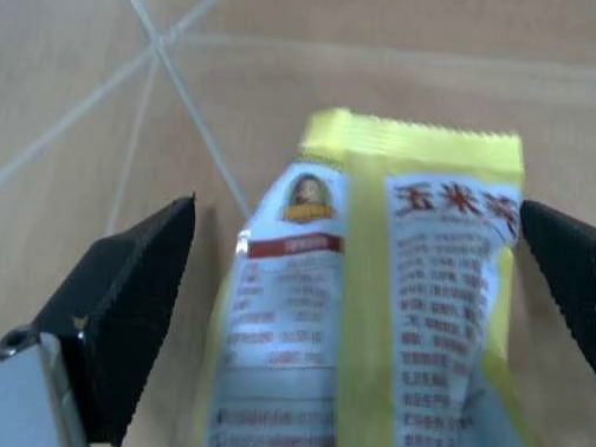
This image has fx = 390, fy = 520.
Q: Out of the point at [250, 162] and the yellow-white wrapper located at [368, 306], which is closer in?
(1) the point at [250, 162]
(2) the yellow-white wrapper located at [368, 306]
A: 2
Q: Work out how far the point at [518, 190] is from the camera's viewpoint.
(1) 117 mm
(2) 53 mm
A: 1
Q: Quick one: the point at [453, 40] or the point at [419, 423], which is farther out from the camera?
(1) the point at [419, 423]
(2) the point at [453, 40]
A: 2
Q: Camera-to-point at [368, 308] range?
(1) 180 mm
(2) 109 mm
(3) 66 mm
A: 2
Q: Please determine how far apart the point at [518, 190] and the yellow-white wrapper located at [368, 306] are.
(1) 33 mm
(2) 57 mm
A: 2
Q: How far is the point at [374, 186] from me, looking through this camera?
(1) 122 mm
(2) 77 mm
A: 1
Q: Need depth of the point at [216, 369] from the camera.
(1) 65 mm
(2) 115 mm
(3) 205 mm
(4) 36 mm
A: 2
